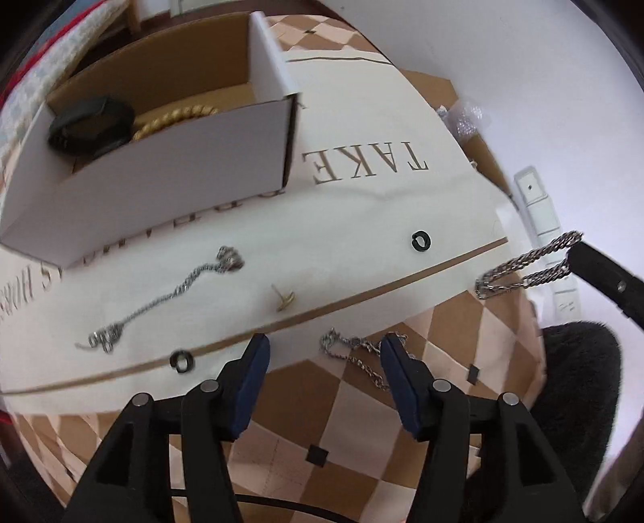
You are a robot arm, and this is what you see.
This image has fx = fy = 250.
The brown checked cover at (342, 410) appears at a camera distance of 132 mm.
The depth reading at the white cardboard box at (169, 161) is 78 mm.
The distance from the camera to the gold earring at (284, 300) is 137 mm.
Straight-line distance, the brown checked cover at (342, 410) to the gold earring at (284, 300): 75 mm.
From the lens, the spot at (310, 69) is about 176 mm away.
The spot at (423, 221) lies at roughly 165 mm from the camera.
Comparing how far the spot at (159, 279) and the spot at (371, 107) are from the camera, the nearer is the spot at (159, 279).
